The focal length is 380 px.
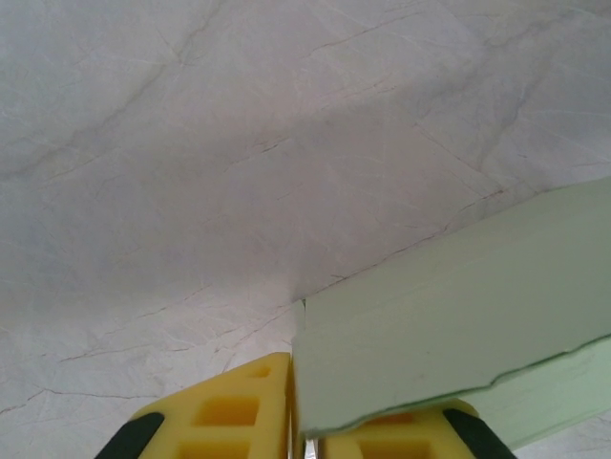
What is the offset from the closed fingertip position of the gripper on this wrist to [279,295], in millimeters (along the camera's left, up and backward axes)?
(12, 1, -104)

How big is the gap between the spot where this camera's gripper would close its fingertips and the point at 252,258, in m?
0.111

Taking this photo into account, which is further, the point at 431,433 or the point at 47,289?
the point at 47,289

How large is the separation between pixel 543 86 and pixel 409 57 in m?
0.076

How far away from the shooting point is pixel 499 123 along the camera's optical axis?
0.204m

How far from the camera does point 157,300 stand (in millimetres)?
197

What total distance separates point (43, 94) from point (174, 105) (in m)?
0.075

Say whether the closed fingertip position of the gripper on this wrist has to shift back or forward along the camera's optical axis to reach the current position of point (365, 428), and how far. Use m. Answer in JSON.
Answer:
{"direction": "back", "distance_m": 0.034}

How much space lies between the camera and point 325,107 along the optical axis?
0.206m

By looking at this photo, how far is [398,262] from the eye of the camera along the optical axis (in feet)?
0.627

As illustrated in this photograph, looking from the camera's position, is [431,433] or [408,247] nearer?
[431,433]

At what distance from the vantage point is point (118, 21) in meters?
0.212

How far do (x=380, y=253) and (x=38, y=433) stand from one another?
20.0cm

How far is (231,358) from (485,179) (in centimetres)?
16.5

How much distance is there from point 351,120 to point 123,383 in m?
0.185

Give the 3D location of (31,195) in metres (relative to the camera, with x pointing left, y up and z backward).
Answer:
(0.147, 0.019, -0.203)

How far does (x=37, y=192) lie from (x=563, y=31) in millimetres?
305

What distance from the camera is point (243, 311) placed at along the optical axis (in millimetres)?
196

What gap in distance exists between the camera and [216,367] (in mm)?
194

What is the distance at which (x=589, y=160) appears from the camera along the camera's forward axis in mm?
202

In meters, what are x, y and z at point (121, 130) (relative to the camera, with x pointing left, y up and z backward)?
(0.099, 0.055, -0.206)

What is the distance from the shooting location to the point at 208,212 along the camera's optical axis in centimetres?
20.1

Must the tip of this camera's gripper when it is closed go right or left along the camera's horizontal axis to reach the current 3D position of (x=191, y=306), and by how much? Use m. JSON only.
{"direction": "left", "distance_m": 0.058}

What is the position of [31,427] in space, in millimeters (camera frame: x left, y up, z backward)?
(139, -102, -192)
